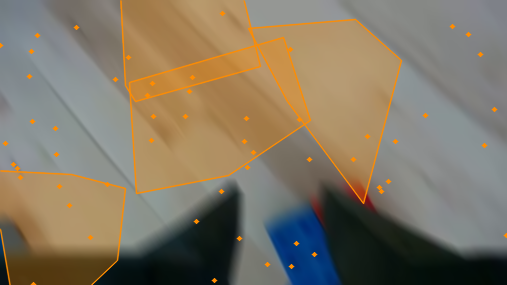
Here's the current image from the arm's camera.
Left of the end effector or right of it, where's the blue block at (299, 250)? The answer is right.
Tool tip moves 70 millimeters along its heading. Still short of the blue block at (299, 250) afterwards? No.
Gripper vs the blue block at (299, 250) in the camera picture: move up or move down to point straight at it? It has to go down to point at the blue block at (299, 250).
